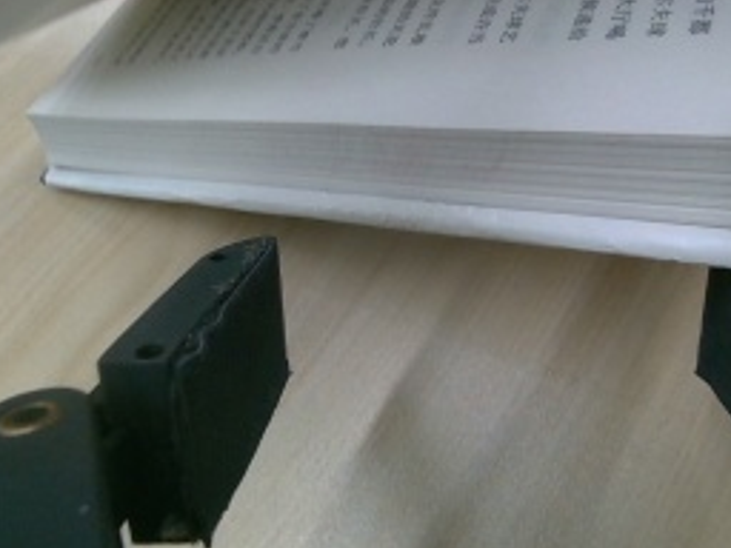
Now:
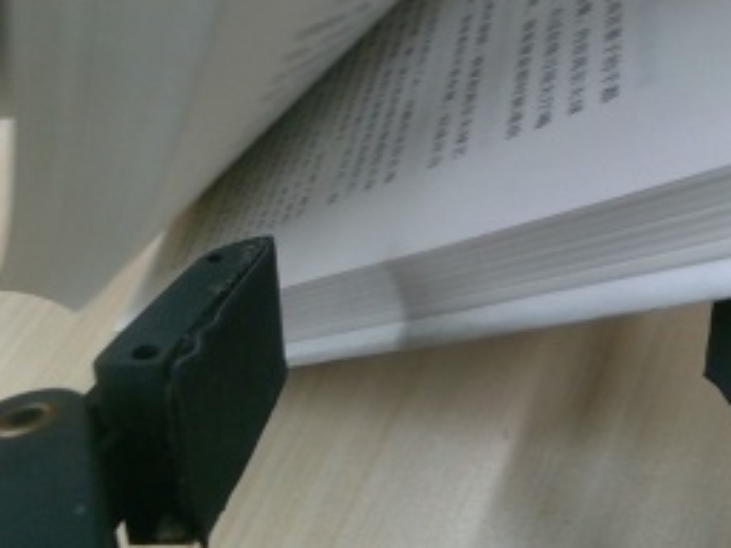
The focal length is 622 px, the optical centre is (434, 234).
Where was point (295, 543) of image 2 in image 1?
hidden
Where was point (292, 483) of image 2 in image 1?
hidden
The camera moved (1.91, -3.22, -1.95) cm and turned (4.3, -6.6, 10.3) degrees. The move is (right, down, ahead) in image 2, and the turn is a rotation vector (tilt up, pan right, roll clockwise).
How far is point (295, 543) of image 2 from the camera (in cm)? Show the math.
Same point in image 1: hidden, so can't triangulate
Depth: about 16.2 cm
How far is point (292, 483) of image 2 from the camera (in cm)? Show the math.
Same point in image 1: hidden, so can't triangulate
Depth: about 17.1 cm
